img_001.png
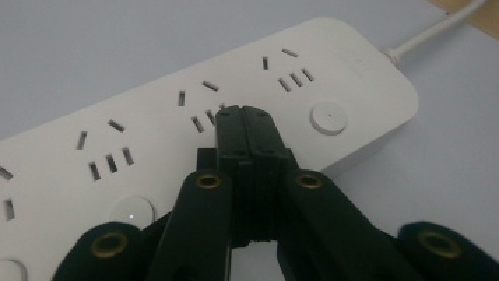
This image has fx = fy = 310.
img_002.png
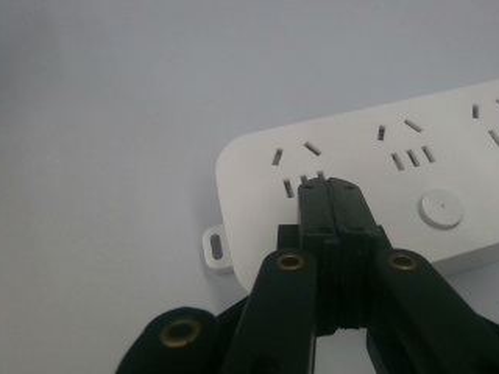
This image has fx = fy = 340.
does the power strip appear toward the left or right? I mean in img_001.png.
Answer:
left
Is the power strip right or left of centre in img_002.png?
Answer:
right
